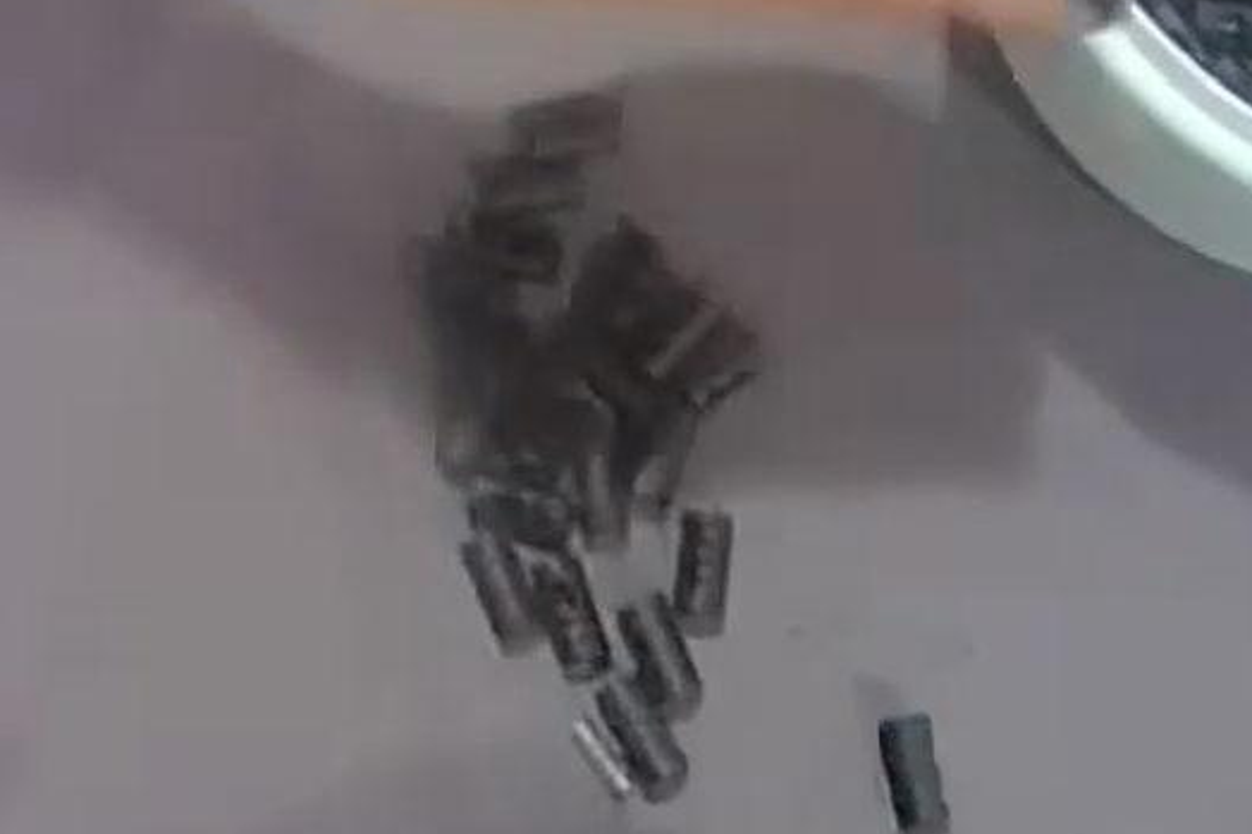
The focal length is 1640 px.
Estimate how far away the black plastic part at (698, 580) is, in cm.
29.3
